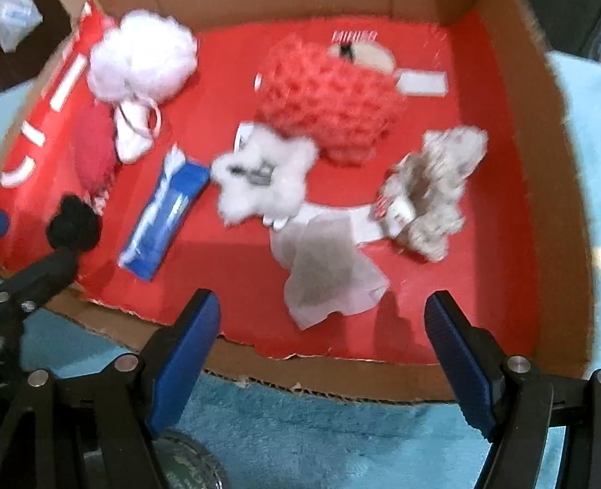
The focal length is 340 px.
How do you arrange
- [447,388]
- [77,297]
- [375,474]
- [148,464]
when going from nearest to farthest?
[148,464], [447,388], [375,474], [77,297]

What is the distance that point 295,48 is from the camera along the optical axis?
145mm

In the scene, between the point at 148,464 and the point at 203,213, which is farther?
the point at 203,213

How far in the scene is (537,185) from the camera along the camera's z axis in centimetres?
12.3

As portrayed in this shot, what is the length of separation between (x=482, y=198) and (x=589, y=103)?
154 mm

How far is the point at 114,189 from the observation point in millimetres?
215

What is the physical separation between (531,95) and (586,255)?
88 mm

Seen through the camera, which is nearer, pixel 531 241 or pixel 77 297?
pixel 531 241

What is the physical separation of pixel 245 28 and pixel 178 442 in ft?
1.04

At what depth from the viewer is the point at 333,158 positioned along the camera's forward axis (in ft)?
0.59

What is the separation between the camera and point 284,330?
0.535 ft

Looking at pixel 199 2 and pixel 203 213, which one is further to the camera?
pixel 199 2

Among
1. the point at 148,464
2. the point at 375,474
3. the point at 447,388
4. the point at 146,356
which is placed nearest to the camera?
the point at 148,464

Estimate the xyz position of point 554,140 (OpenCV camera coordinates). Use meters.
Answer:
(0.105, -0.040, 0.104)

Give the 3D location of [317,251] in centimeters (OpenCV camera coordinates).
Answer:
(0.8, 0.3, 15.4)

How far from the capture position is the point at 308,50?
0.476ft

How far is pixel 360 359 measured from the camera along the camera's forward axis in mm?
148

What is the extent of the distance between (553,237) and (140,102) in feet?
0.85

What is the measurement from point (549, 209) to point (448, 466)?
13.2 centimetres

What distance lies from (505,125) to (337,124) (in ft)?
0.32

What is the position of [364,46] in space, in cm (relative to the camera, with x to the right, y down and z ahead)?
(4.5, -14.0, 20.5)

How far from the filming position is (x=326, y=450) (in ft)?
0.48

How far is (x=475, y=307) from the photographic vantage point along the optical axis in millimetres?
148
